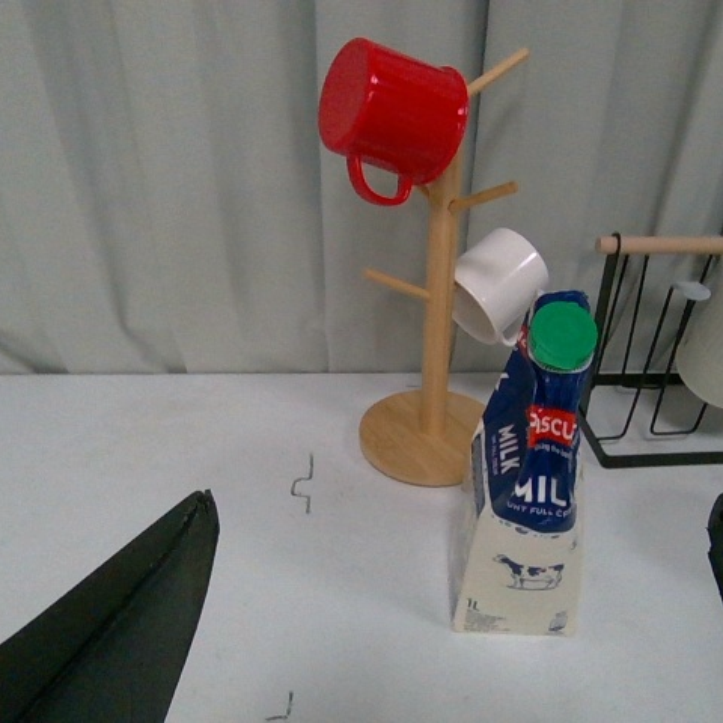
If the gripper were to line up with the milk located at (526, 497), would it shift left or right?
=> right
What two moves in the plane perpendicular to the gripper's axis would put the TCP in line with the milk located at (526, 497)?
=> 5 centimetres to the right, 12 centimetres down
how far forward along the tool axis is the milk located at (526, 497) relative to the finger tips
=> approximately 14 centimetres
